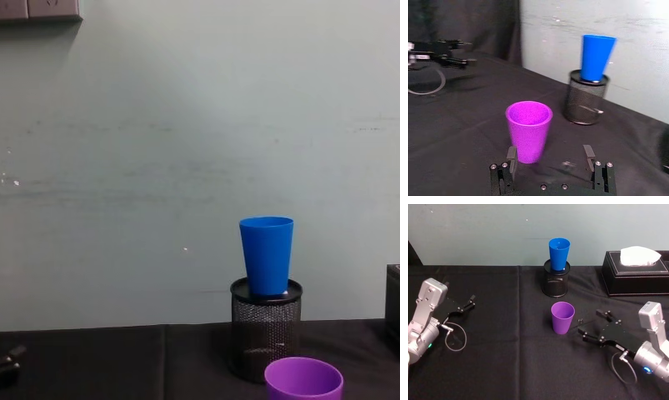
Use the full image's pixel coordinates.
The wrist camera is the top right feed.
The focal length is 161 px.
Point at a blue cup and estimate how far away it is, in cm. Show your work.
Location: (596, 57)
Opposite edges: (581, 57), (609, 59)
Size in pixels = √((609 - 581)² + (59 - 57)²) = 28 px
True size ≈ 5.0 cm
Depth = focal length · true size / size in pixels = 161 · 5.0 / 28 = 28.8 cm
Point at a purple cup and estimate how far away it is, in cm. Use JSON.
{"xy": [529, 130], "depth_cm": 20.5}
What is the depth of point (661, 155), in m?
0.281
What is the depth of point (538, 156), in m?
0.252
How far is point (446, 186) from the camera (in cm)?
20.7
